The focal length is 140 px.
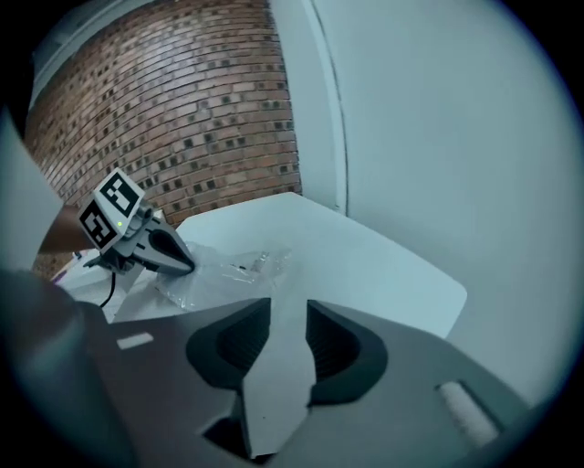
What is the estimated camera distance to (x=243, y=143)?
2.081 feet

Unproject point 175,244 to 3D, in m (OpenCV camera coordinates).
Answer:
(-0.202, 0.020, 0.200)

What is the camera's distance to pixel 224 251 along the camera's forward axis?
312 millimetres

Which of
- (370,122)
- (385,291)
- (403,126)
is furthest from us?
(370,122)

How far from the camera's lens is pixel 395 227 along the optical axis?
1.020ft

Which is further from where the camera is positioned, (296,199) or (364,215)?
(296,199)

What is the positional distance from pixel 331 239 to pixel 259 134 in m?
0.688

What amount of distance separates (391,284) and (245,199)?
0.776 meters

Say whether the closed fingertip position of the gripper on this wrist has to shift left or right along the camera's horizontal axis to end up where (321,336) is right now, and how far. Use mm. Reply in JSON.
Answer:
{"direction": "right", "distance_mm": 28}

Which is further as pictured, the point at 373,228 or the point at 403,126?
the point at 373,228

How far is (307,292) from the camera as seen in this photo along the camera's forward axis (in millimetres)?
193

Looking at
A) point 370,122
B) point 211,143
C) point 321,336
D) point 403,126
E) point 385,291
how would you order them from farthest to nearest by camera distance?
point 211,143
point 370,122
point 403,126
point 385,291
point 321,336

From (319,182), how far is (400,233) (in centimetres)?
41.9

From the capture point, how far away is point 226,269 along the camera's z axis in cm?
25.0

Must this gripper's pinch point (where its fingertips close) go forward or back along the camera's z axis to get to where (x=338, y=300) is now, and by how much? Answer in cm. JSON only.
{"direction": "forward", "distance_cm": 6.9}

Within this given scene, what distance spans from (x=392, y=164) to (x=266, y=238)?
0.362 meters

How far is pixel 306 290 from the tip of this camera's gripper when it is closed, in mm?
102

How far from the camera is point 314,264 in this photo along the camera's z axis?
0.245 metres

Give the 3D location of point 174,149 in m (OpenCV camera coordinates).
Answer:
(-0.604, -0.432, 0.523)

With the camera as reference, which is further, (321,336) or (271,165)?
(271,165)

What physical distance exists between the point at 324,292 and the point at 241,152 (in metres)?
0.761

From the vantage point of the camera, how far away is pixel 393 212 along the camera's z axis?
307 mm

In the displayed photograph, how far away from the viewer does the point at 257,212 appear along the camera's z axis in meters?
0.536

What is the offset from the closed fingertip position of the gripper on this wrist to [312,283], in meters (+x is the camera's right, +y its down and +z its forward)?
(0.040, 0.026, 0.101)

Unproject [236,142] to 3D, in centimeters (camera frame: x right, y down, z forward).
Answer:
(-28.6, -47.6, 62.2)

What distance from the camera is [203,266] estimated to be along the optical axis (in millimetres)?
245

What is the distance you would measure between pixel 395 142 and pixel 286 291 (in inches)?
15.16
